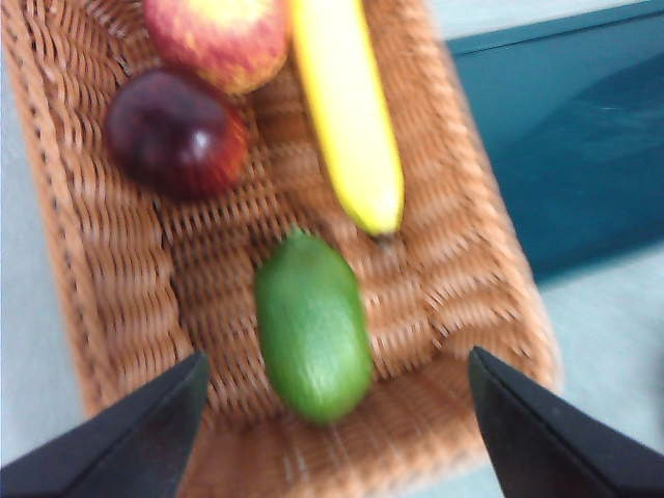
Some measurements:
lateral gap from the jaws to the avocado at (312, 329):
left: 13 millimetres
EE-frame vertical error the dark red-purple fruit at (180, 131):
up: 47 millimetres
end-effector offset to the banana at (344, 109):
right: 2 millimetres, up: 54 millimetres, forward: 142 millimetres
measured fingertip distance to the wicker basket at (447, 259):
136 millimetres
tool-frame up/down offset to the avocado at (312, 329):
down: 31 millimetres
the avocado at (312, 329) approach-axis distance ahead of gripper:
71 millimetres
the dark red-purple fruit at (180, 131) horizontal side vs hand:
left
